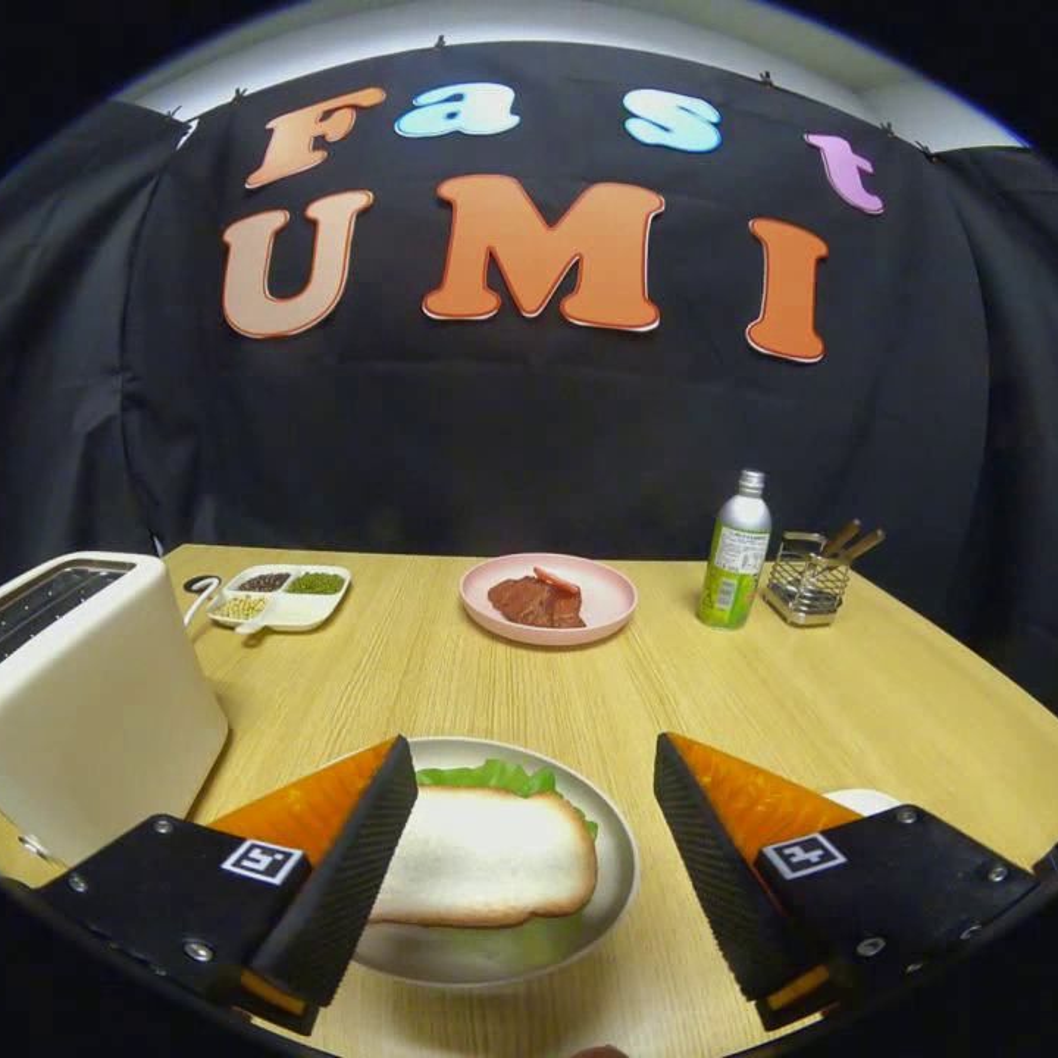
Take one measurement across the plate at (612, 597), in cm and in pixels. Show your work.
Real span ≈ 20.9 cm
Edge pixels: (462, 599), (637, 599)
Span in pixels = 637 − 462 = 175 px
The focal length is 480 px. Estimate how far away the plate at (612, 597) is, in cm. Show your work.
Distance = focal length × real span ÷ span in pixels = 480 × 20.9 ÷ 175 = 57.3 cm
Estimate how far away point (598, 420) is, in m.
0.74
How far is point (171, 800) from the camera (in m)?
0.19
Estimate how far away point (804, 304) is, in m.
0.63
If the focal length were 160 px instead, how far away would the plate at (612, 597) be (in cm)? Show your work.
Distance = focal length × real span ÷ span in pixels = 160 × 20.9 ÷ 175 = 19.1 cm
